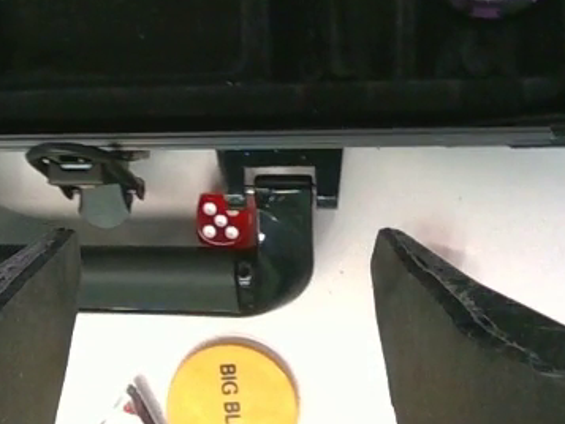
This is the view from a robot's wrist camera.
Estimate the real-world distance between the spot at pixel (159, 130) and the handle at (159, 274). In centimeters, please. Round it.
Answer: 5
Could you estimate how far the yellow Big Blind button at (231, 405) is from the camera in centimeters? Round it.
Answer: 25
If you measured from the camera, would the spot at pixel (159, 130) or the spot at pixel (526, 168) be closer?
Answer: spot at pixel (159, 130)
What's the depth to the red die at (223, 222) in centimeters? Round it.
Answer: 23
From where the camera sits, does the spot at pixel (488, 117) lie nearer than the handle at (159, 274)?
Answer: Yes.
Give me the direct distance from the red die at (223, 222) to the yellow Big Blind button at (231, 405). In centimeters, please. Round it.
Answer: 7
